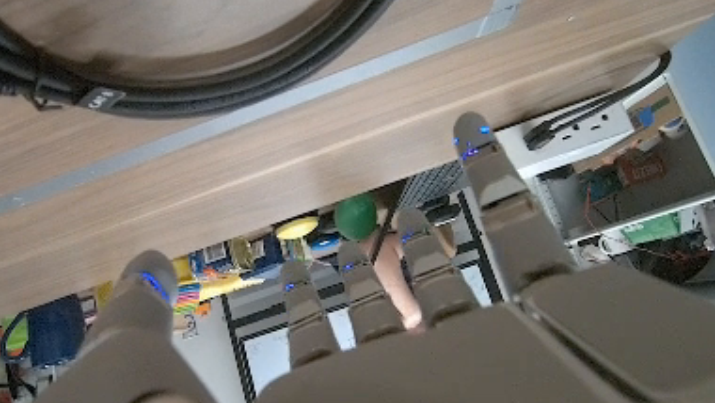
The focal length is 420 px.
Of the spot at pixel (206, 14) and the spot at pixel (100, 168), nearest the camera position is the spot at pixel (206, 14).
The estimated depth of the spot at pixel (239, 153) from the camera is 29.3 cm.
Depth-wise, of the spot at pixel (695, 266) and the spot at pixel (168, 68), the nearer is the spot at pixel (168, 68).
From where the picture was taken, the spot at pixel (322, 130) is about 31.0 cm away.
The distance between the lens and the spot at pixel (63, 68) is 15.4 cm.
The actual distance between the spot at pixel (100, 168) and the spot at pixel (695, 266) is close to 225.5 cm.
